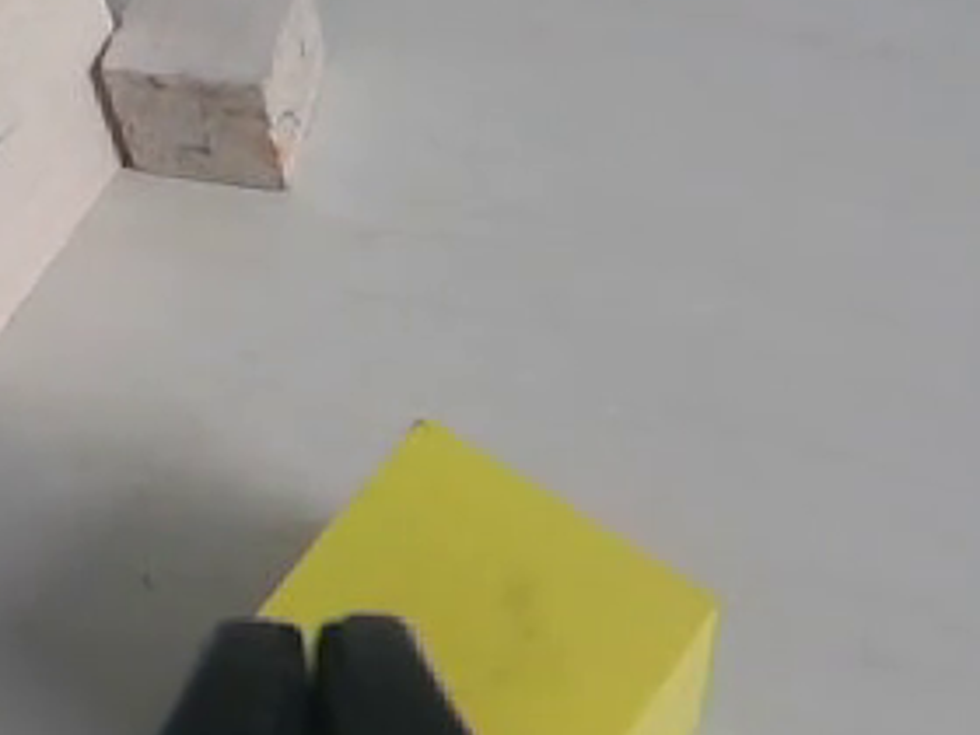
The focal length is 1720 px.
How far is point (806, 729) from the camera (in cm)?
32.5
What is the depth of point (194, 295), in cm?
39.7
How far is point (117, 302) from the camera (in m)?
0.399
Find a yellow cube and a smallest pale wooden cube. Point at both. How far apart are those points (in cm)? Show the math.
Yellow cube: at (568, 649), depth ≈ 27.5 cm
Smallest pale wooden cube: at (211, 71), depth ≈ 38.0 cm
Offset in the image plane ≈ 12.1 cm
Depth offset = 38.0 - 27.5 = 10.5 cm
Distance = √(offset in the image plane² + depth offset²) = √(12.1² + 10.5²) = 16.0 cm
